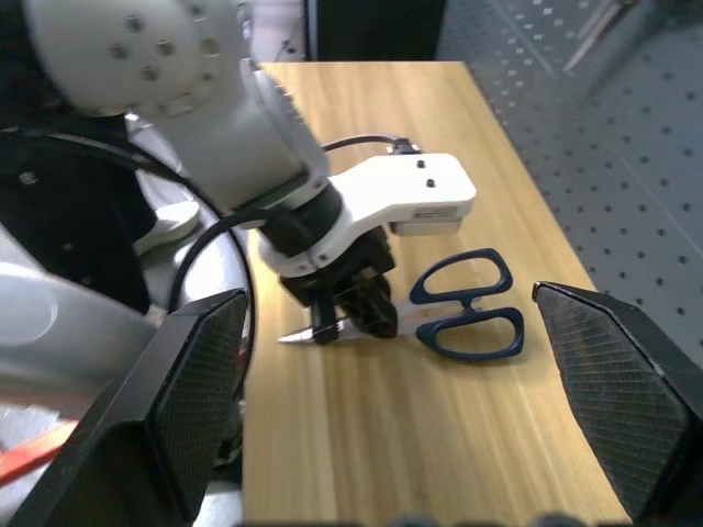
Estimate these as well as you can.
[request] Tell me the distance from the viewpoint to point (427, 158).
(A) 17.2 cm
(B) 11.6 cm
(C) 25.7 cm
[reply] C
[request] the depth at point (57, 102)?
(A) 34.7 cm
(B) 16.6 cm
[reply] B
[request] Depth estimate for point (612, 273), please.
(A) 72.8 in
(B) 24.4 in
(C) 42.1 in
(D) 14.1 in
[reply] D
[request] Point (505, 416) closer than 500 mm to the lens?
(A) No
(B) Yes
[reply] B
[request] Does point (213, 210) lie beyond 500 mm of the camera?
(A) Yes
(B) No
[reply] B
